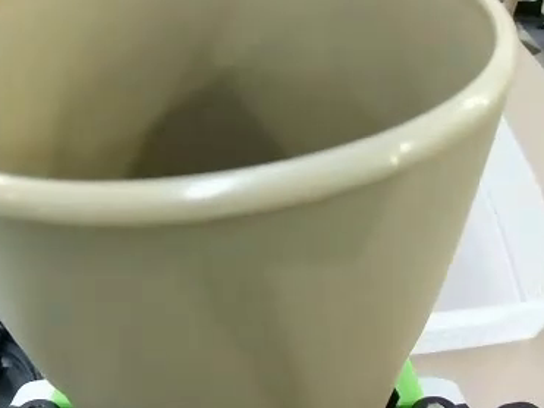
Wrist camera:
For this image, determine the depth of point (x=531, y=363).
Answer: The camera is 37.3 centimetres from point (x=531, y=363).
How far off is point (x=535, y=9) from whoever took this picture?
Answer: Its depth is about 248.2 centimetres.
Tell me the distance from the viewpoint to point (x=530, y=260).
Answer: Looks like 41.5 centimetres.
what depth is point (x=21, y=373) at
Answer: About 53.6 centimetres from the camera.
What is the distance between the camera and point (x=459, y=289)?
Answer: Estimated at 43.2 centimetres.
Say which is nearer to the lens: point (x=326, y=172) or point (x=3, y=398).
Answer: Pretty sure it's point (x=326, y=172).
